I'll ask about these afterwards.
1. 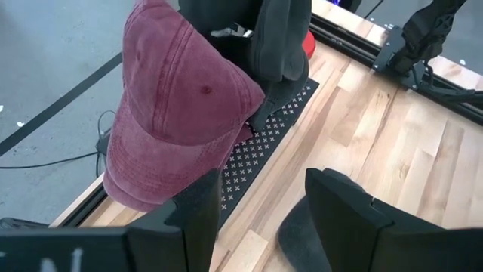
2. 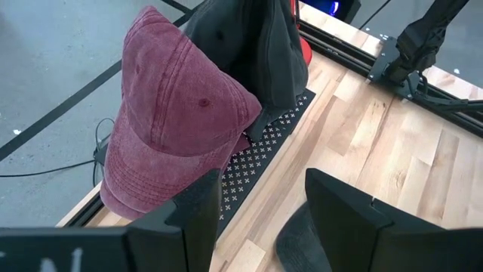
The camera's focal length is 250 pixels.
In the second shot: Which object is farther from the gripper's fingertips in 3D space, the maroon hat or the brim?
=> brim
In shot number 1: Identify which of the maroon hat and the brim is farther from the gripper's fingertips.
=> brim
